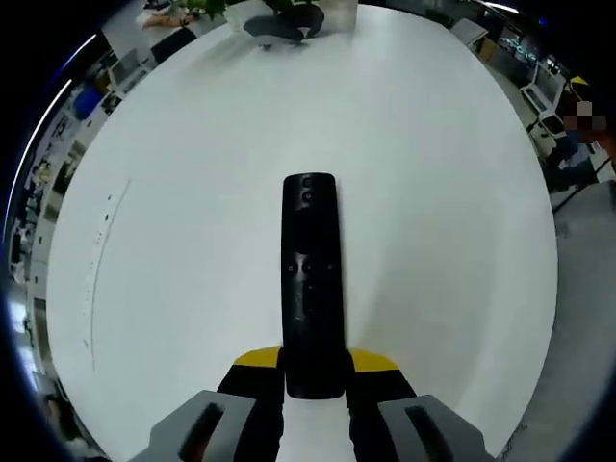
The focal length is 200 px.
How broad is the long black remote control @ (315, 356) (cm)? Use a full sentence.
Edge to edge, the long black remote control @ (315, 356) spans 3.6 centimeters.
